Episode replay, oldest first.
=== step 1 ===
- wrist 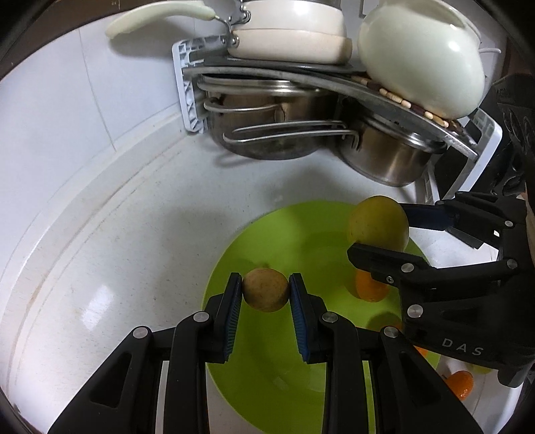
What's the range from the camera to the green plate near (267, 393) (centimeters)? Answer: 10.8 centimeters
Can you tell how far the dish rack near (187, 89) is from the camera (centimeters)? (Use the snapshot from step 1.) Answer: 23.5 centimeters
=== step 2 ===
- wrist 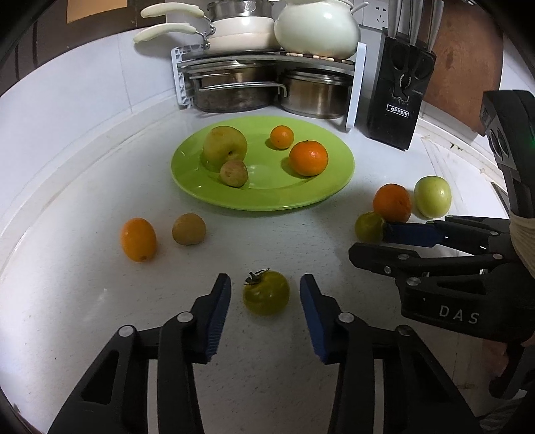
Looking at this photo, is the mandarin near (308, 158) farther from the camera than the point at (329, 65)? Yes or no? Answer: no
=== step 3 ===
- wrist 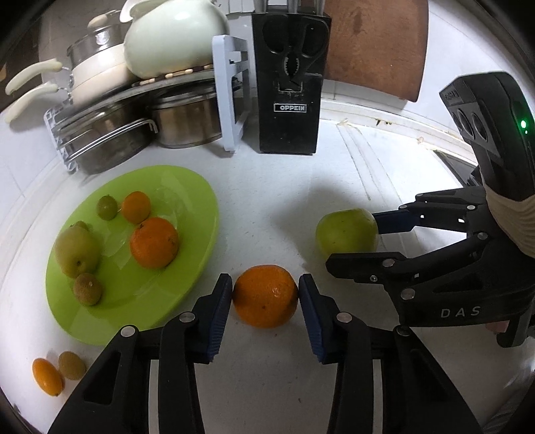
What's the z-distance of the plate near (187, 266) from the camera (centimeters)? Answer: 14.3 centimeters
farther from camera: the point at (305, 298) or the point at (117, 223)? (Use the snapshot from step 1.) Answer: the point at (117, 223)
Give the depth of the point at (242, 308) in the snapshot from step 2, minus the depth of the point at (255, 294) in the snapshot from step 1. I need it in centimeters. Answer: 2.7 centimeters
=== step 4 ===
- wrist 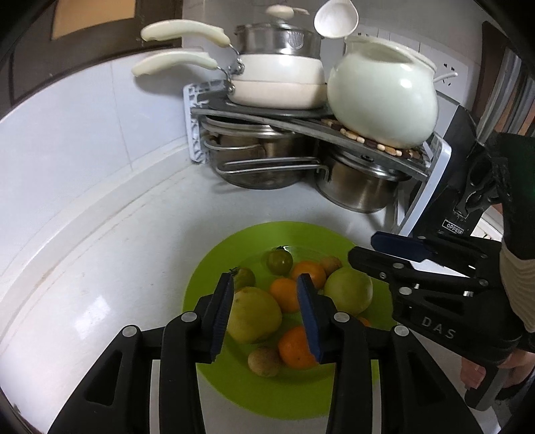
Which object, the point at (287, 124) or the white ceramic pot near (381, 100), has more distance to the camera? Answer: the point at (287, 124)
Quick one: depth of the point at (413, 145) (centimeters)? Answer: 18.9 centimeters
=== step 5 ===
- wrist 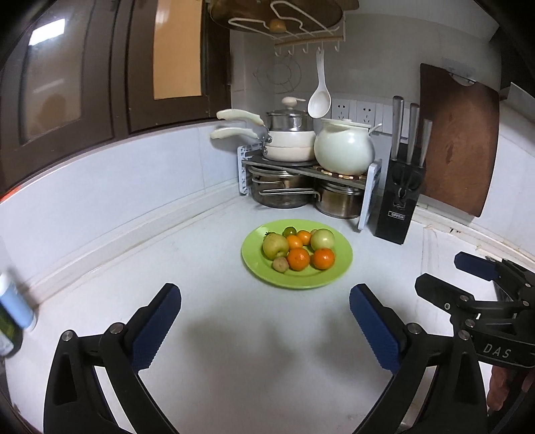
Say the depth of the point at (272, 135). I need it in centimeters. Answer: 52.8 centimeters
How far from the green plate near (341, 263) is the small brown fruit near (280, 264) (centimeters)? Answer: 11.5 centimeters
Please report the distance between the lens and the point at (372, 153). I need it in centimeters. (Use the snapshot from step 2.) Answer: 27.4 centimeters
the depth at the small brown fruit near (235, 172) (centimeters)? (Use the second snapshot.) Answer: 18.5 centimeters
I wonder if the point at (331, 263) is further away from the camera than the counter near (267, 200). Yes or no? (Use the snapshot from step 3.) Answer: no
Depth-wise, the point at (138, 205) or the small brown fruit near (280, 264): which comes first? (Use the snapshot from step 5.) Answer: the small brown fruit near (280, 264)
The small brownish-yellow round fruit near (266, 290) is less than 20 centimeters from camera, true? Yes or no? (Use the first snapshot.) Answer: yes
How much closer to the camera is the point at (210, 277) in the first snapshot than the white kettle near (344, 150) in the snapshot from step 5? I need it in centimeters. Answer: 25.5 centimeters
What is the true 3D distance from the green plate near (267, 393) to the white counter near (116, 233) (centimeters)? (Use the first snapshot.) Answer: 22.3 centimeters
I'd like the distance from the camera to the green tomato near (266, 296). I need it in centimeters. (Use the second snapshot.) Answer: 11.4 centimeters
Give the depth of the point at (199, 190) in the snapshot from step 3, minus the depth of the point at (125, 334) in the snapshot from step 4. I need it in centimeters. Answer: 13.9 centimeters
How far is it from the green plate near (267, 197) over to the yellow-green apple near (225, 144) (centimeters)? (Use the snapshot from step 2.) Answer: 7.4 centimeters
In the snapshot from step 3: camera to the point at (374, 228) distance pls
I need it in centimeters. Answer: 13.5 centimeters
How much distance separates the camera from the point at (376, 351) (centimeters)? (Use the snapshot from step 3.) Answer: 6.1 centimeters
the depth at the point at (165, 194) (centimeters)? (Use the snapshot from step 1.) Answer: 23.2 centimeters
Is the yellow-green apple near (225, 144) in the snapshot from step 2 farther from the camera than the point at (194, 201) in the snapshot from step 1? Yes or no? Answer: no
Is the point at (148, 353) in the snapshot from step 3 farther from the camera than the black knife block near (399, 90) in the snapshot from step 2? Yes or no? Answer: no
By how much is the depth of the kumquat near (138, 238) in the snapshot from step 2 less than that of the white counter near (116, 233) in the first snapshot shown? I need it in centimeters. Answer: 6.0 centimeters
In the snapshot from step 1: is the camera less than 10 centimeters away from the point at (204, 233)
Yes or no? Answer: no
